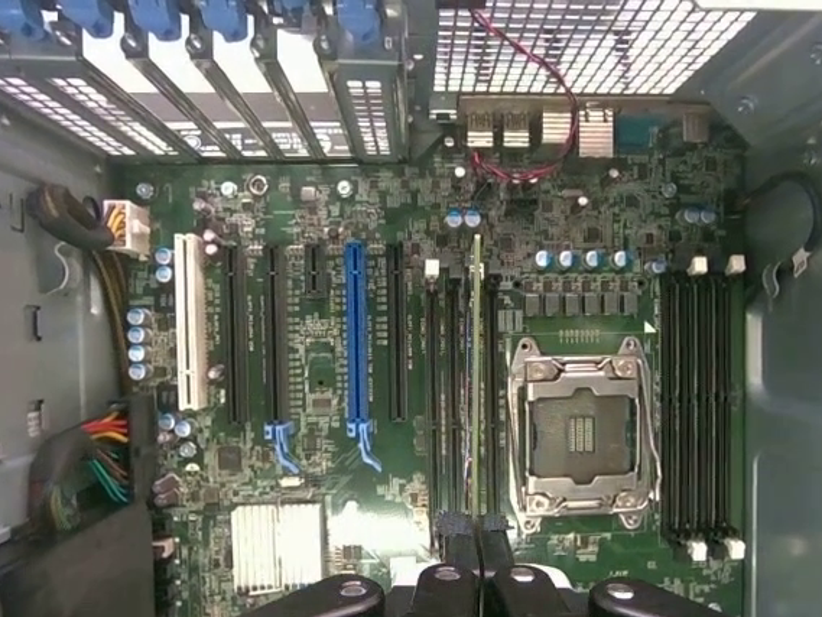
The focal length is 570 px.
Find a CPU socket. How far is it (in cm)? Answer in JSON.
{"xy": [584, 458], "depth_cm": 30.0}
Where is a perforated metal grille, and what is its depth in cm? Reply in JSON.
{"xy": [613, 46], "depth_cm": 21.9}
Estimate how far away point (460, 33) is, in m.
0.21
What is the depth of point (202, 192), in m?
0.29
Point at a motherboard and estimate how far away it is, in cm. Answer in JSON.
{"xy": [382, 350], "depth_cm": 29.4}
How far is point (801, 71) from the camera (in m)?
0.20
